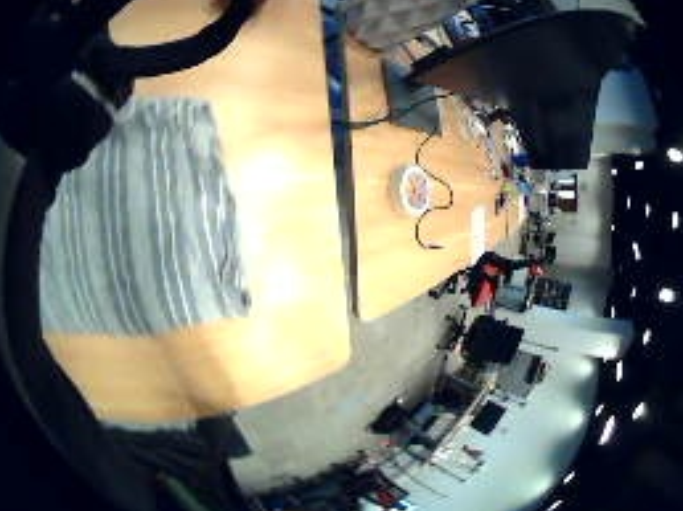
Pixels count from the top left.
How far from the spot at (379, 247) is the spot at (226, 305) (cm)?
29.5 centimeters
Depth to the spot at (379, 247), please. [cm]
41.1 centimeters
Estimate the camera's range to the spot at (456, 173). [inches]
21.7 inches
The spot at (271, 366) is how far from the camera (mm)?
281 millimeters
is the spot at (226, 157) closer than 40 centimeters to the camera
yes
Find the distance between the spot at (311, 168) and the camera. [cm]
27.8 centimeters
